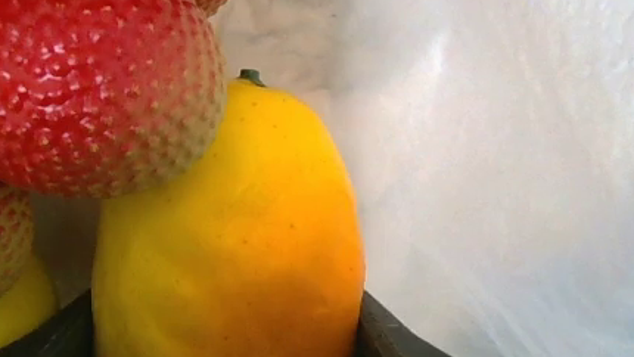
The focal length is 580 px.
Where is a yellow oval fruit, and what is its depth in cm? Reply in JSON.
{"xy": [229, 267], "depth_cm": 10.3}
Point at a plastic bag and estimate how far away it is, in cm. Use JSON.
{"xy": [502, 37], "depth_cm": 15.9}
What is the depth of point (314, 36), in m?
0.14
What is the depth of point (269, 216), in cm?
10.3
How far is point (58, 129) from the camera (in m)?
0.08
